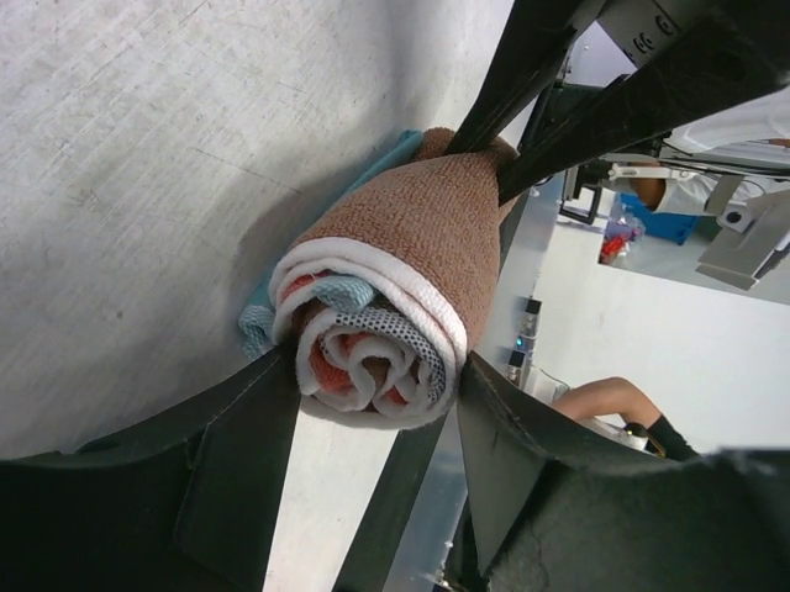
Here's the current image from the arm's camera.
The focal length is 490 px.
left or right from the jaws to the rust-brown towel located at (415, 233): right
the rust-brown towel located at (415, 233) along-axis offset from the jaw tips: 15 millimeters
